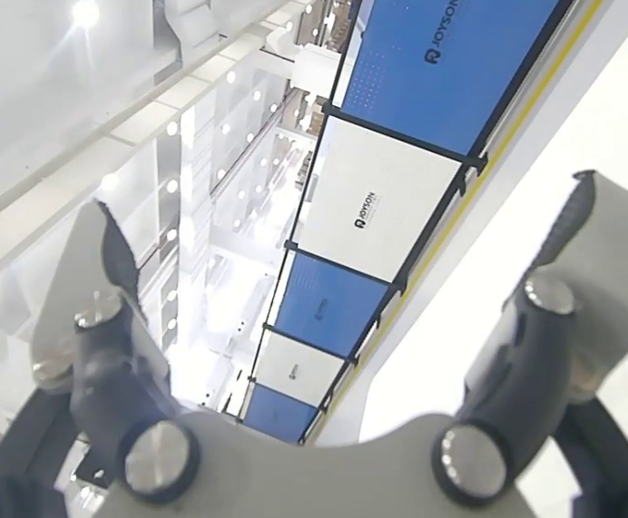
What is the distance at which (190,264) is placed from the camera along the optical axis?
5.75m

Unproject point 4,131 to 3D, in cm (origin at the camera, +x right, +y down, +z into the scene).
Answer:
(-236.6, -101.5, 321.1)

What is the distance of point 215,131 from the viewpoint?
5081 millimetres

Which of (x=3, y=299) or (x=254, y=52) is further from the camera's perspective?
(x=254, y=52)

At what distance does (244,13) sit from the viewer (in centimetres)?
462.2

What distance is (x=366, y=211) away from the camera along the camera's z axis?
2452mm

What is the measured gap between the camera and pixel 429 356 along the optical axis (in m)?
0.65

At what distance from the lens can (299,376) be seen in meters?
3.48

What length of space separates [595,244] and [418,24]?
177.2cm

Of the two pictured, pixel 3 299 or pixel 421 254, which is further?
pixel 3 299

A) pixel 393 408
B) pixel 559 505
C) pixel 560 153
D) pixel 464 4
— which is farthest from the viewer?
pixel 464 4

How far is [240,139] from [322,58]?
5.089ft

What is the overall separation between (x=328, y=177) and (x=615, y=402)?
2.13 m

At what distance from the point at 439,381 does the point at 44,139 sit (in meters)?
4.01

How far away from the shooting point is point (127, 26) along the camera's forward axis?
3584mm

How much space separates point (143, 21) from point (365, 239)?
3166mm

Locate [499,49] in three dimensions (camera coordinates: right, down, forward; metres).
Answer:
(0.780, -0.876, 1.483)

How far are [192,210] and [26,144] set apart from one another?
2091mm

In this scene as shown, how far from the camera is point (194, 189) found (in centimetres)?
518.4

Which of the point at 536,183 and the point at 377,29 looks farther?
the point at 377,29

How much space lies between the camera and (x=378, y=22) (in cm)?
154.1

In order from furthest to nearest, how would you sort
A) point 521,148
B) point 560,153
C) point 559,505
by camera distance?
1. point 521,148
2. point 560,153
3. point 559,505

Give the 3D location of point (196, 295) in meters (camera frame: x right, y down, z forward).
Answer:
(-1.587, 0.411, 5.980)
